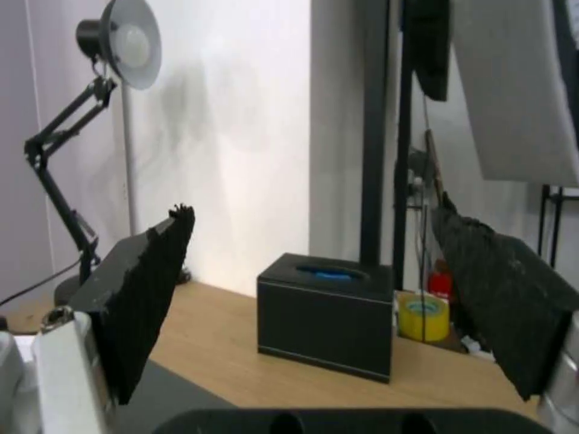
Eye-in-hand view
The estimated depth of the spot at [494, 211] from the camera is 2344 millimetres.
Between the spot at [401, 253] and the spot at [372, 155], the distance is 659 millimetres.
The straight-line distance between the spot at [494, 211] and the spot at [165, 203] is 2509 millimetres.
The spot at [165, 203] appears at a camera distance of 752 millimetres.
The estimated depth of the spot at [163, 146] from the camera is 733 millimetres.
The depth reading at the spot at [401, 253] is 1196 millimetres.
